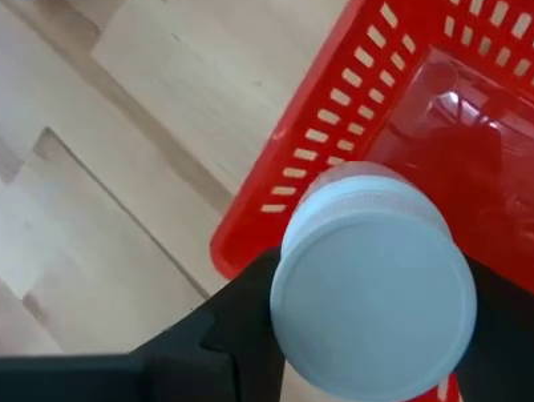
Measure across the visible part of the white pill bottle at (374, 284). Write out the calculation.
True span ≈ 3.5 cm
Edge pixels: (279, 262), (476, 309)
Span in pixels = √((476 - 279)² + (309 - 262)²) = 203 px
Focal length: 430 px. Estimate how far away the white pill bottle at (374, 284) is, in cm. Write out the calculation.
Depth = focal length × true span / span in pixels = 430 × 3.5 / 203 = 7.4 cm
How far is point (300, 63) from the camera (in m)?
0.176
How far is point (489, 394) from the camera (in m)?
0.077
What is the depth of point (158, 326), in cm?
20.9
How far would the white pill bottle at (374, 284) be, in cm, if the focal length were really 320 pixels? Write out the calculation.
Depth = focal length × true span / span in pixels = 320 × 3.5 / 203 = 5.5 cm
